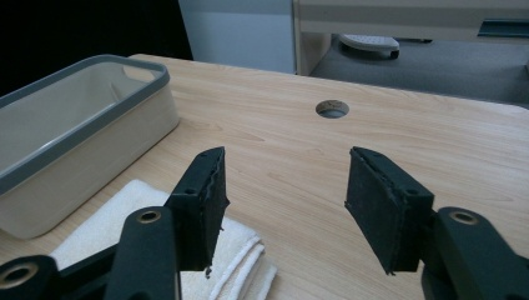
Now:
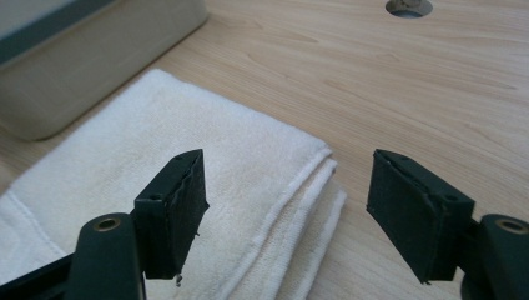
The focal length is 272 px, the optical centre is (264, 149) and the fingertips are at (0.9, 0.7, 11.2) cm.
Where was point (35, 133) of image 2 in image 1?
[31, 233]
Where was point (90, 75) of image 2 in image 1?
[82, 181]
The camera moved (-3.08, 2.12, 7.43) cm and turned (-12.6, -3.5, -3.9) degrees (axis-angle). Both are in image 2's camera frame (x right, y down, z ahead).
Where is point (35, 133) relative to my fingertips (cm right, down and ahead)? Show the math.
Same point in image 1: (31, 233)
Lens distortion: small
Corrected for the turn = (31, 233) rotated by (12.6, 3.5, 3.9) degrees = (63, 154)
Shift in x = 63 - 35 = 28 px
Pixels from centre = 63 - 264 = -201 px
Depth = (focal length · move right - pixels from centre · move ahead) / shift = (272 · (-3.08) - (-201) · 7.43) / 28 = (-837.76 - (-1493.43)) / 28 = 655.67 / 28 = 23.4 cm
Right of the camera ≈ -19.9 cm
Down from the camera ≈ -1.4 cm
Offset = (right, down, depth) - fingertips = (-19.9, -1.4, 23.4) - (0.9, 0.7, 11.2) = (-20.8, -2.1, 12.2) cm
Between the fingers? no
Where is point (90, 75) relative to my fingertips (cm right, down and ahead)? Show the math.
Same point in image 1: (82, 181)
Lens distortion: small
Corrected for the turn = (82, 181) rotated by (12.6, 3.5, 3.9) degrees = (105, 109)
Shift in y = 109 - 75 = 34 px
Pixels from centre = 109 - 149 = -40 px
Depth = (focal length · move down - pixels from centre · move ahead) / shift = (272 · 2.12 - (-40) · 7.43) / 34 = (576.64 - (-297.2)) / 34 = 873.84 / 34 = 25.7 cm
Right of the camera ≈ -16.6 cm
Down from the camera ≈ -7.1 cm
Offset = (right, down, depth) - fingertips = (-16.6, -7.1, 25.7) - (0.9, 0.7, 11.2) = (-17.5, -7.8, 14.5) cm
Between the fingers? no
